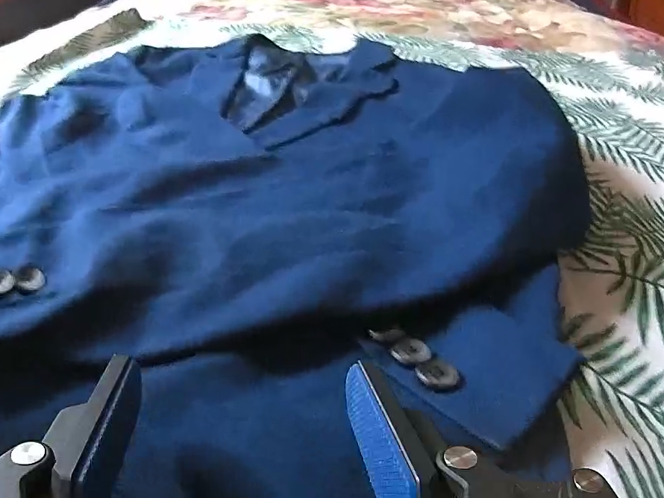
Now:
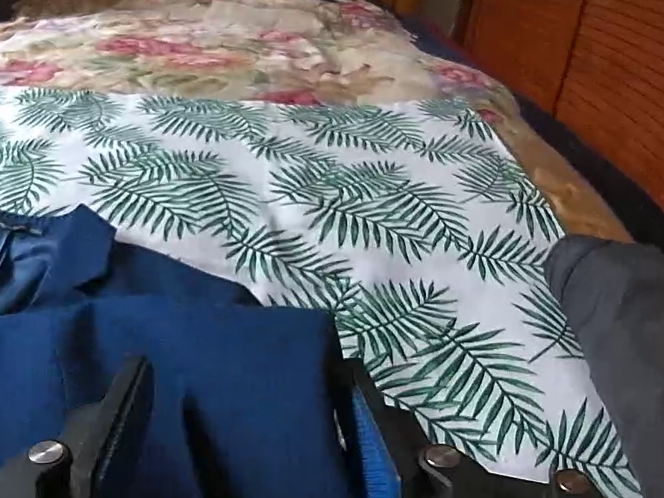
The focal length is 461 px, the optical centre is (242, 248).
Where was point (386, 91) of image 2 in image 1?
[582, 44]
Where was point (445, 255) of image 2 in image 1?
out of view
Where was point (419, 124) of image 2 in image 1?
[623, 72]
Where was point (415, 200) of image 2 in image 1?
[642, 132]
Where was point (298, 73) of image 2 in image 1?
[491, 25]
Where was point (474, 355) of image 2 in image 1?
out of view
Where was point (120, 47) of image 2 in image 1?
out of view
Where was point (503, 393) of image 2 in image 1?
out of view
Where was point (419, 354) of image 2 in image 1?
out of view
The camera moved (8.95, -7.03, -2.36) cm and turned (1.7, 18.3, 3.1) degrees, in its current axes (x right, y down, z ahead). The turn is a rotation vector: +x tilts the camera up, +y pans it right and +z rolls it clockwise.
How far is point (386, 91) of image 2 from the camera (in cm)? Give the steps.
Match in image 1: (582, 44)
Lens distortion: too large to triangulate
Depth by eye: about 68.7 cm
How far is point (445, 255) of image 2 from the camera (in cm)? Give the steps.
Match in image 1: out of view, so can't triangulate
Depth by eye: about 36.8 cm
